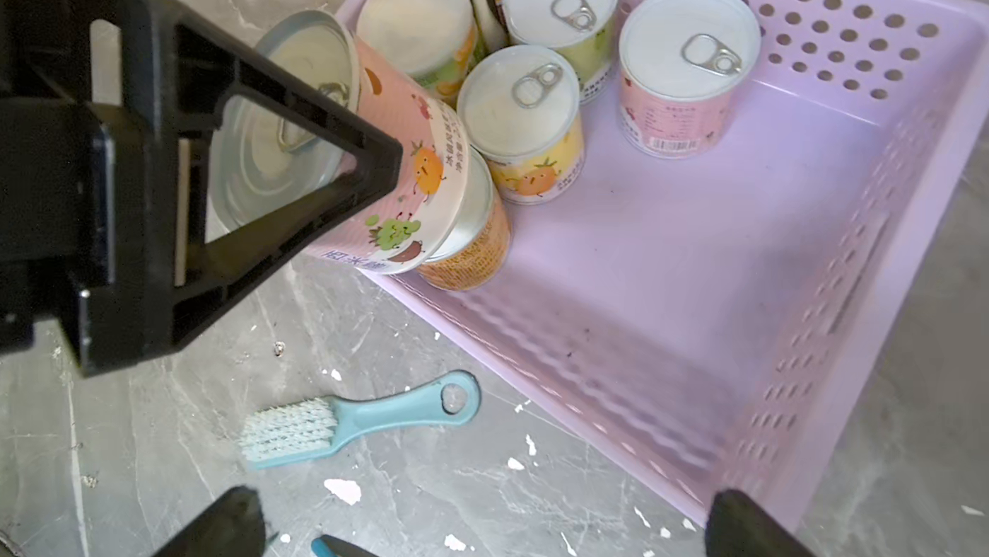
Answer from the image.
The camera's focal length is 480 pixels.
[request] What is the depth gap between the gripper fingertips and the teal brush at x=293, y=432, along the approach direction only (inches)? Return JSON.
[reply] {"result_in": 6}
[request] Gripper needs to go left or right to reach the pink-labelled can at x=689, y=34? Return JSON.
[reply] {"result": "right"}
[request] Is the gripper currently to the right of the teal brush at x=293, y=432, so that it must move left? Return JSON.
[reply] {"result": true}
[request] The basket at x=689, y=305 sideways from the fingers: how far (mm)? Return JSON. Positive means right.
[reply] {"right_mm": 128}
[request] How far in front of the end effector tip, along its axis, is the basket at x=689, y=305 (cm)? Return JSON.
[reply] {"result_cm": 18}
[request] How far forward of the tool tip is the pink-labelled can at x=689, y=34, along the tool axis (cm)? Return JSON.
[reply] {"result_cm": 24}
